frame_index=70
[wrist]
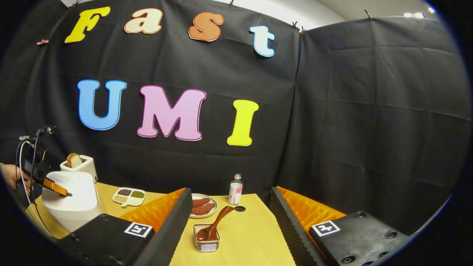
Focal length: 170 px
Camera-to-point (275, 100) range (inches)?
39.6 inches
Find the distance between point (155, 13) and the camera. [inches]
24.1 inches
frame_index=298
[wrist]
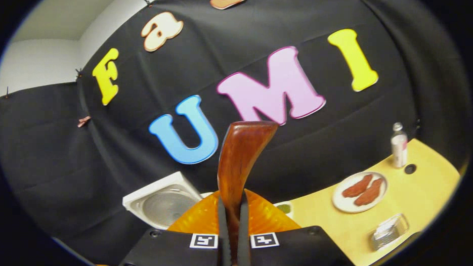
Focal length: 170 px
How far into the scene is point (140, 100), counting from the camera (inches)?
26.9 inches
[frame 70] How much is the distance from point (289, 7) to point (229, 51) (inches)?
37.0 inches
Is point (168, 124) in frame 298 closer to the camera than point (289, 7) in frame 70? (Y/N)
Y
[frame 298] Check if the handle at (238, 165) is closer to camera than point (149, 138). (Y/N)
Y
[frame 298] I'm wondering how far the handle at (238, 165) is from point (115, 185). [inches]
41.4 inches
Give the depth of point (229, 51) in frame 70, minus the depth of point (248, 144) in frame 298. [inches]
29.3 inches
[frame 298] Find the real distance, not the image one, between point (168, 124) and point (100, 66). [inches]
24.9 inches
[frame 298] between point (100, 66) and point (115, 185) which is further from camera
Point (115, 185)
